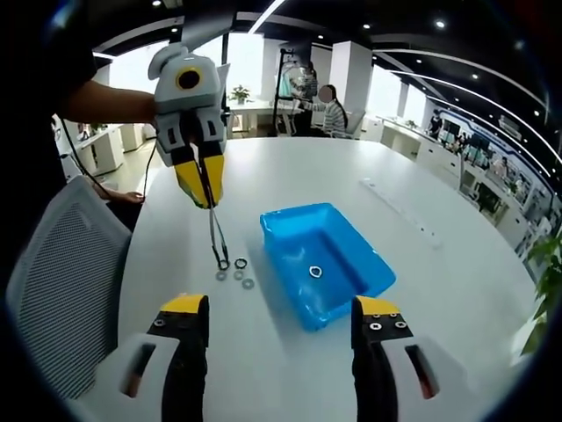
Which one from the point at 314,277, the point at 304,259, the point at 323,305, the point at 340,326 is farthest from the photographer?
the point at 304,259

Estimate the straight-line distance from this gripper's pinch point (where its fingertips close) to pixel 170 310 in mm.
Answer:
91

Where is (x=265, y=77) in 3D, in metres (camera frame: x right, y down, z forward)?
(-0.355, -2.968, 3.209)

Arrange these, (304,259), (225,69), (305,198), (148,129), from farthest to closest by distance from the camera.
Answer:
(148,129) → (225,69) → (305,198) → (304,259)

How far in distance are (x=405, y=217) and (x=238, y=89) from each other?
3210 mm

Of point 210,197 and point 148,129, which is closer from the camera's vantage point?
point 210,197

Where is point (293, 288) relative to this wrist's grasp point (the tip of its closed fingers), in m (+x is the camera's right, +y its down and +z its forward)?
(0.009, 0.018, 0.065)

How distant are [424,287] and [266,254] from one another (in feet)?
0.89

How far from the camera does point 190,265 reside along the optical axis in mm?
239

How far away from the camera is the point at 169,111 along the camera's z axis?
0.515ft

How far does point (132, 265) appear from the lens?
8.44 inches

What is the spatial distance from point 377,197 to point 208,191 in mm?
423

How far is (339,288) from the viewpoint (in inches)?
8.92

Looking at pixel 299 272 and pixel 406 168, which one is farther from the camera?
pixel 406 168

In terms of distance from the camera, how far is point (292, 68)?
1473 mm

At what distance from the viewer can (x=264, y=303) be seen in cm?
20.7

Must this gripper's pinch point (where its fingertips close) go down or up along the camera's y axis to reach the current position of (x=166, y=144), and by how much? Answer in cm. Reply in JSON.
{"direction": "up", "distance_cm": 13.2}

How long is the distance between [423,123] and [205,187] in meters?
6.31

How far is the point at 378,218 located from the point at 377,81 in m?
5.16

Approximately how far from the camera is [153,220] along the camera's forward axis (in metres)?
0.30

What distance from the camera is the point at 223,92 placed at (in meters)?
0.74

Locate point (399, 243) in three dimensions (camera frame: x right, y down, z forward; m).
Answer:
(0.229, 0.056, 0.305)

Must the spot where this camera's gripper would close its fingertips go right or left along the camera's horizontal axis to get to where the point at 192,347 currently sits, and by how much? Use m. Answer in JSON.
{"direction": "left", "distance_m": 0.056}

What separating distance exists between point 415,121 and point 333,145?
5535mm

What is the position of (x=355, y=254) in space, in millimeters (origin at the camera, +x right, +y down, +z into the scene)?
(105, 56, 248)

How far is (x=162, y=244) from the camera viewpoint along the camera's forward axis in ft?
0.85
